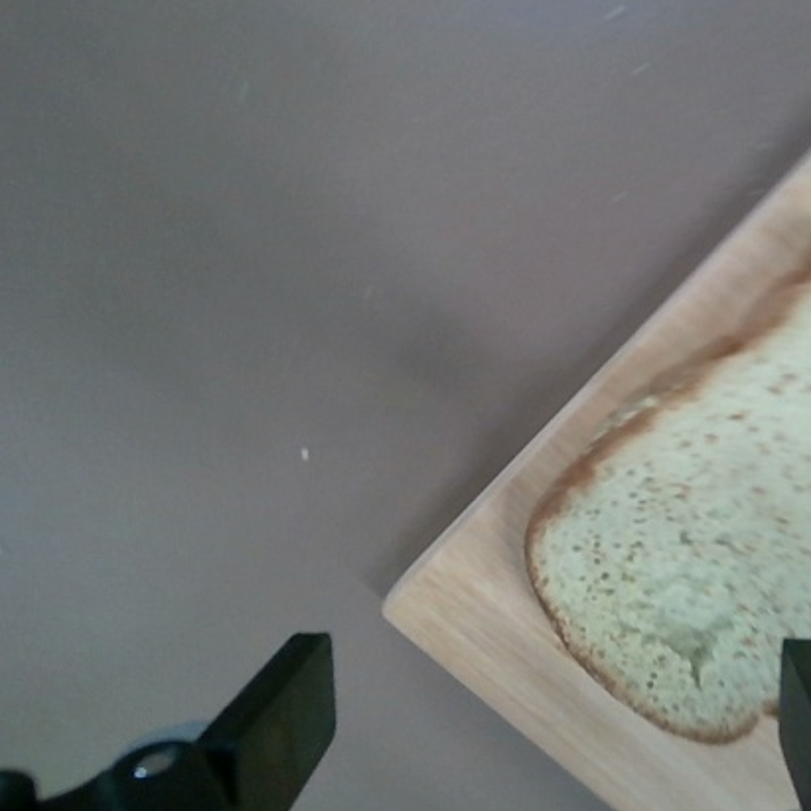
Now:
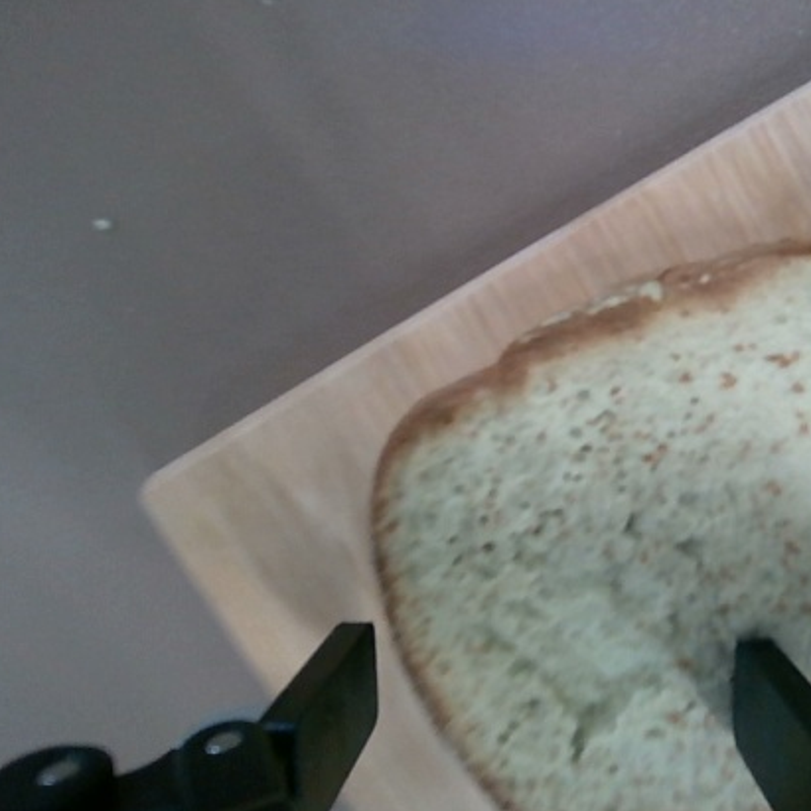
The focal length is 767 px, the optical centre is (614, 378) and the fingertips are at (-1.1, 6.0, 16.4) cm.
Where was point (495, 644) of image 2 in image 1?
[627, 631]
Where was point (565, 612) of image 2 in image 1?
[662, 599]
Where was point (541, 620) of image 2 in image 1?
[650, 608]
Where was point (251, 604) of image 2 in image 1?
[469, 662]
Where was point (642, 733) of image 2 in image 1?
[731, 656]
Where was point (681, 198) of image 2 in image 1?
[651, 339]
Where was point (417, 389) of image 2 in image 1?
[531, 501]
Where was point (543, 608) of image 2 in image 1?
[649, 601]
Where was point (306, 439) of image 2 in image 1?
[474, 551]
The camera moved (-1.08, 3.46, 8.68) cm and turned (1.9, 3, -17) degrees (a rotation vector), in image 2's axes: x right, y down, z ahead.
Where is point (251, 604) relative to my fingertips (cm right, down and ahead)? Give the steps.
Same point in image 1: (469, 662)
Lens distortion: small
Without the rotation = (469, 662) rotated by (-1.9, -3, 17) degrees = (343, 633)
Disparity in x = 343 - 251 = 92 px
Pixels from centre = 343 - 614 = -271 px
Depth = (focal length * move right - pixels from centre * move ahead) / disparity = (767 * (-1.08) - (-271) * 8.68) / 92 = (-828.36 - (-2352.28)) / 92 = 1523.92 / 92 = 16.6 cm
Right of the camera = (x - centre x) * depth / focal length = (251 - 614) * 16.6 / 767 = -7.9 cm
Down from the camera = (y - centre y) * depth / focal length = (604 - 378) * 16.6 / 767 = 4.9 cm
From the fingertips = (right, down, depth) - fingertips = (-7.9, 4.9, 16.6) - (-1.1, 6.0, 16.4) = (-6.8, -1.1, 0.2) cm
Would closing now pinch that exact spot? no
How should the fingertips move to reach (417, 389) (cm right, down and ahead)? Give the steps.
Same point in image 1: (531, 501)
Lens distortion: small
Without the rotation = (531, 501) rotated by (-1.9, -3, 17) degrees = (453, 492)
Disparity in y = 492 - 389 = 103 px
Pixels from centre = 492 - 378 = 114 px
Depth = (focal length * move down - pixels from centre * move ahead) / disparity = (767 * 3.46 - 114 * 8.68) / 103 = (2653.82 - 989.52) / 103 = 1664.3 / 103 = 16.2 cm
Right of the camera = (x - centre x) * depth / focal length = (417 - 614) * 16.2 / 767 = -4.2 cm
Down from the camera = (y - centre y) * depth / focal length = (389 - 378) * 16.2 / 767 = 0.2 cm
From the fingertips = (right, down, depth) - fingertips = (-4.2, 0.2, 16.2) - (-1.1, 6.0, 16.4) = (-3.1, -5.8, -0.2) cm
Would closing now pinch that exact spot? no
